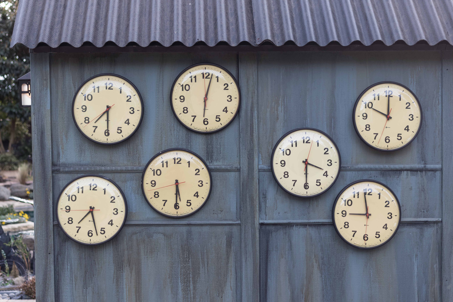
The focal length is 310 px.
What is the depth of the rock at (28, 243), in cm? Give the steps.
Edges: (28, 234), (29, 250)
Physical span ≈ 29.9 cm
Span in the image = √((29 − 28)² + (250 − 234)²) = 16 px
Distance from the camera = focal length × physical span / span in the image = 310 × 29.9 / 16 = 579.3 cm
